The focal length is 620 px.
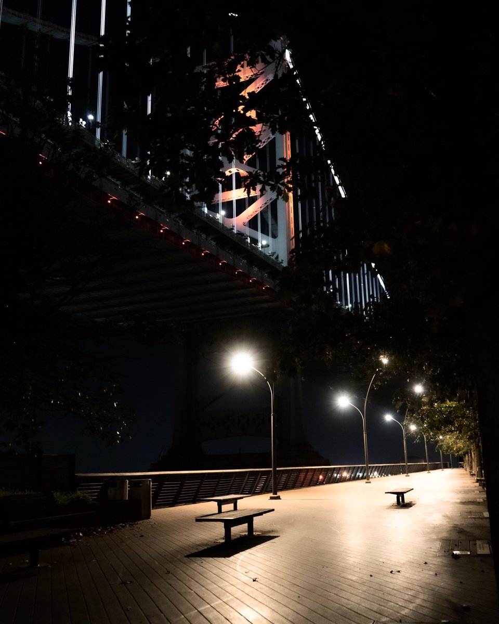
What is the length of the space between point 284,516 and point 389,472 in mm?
39035

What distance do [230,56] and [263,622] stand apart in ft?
16.5

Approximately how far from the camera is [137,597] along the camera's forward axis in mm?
6402

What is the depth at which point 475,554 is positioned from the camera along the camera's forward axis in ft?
27.8

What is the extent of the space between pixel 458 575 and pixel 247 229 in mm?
53205

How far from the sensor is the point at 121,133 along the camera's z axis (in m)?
6.08

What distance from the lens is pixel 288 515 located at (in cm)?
1512

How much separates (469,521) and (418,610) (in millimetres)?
8193

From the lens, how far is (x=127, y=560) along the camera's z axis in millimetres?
8539

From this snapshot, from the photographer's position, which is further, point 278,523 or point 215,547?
point 278,523

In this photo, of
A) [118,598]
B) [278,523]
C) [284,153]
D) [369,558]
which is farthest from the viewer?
[284,153]

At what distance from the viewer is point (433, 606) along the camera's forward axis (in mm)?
5785

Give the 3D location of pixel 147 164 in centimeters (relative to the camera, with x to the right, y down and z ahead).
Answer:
(-97, -141, 592)

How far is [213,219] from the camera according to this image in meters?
46.9

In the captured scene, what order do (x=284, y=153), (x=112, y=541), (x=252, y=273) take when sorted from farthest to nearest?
1. (x=284, y=153)
2. (x=252, y=273)
3. (x=112, y=541)

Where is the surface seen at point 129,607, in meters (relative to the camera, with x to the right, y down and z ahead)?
(-1.17, 2.86, 6.00)

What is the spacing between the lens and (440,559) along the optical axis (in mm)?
8211

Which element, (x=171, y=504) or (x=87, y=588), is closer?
(x=87, y=588)

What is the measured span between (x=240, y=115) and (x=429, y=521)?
1059 centimetres

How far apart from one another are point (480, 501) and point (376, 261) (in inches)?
603

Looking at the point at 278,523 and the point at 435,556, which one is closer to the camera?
the point at 435,556

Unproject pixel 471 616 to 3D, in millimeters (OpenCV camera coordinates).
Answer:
(1943, 2668, 5434)

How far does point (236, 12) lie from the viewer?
16.9 ft
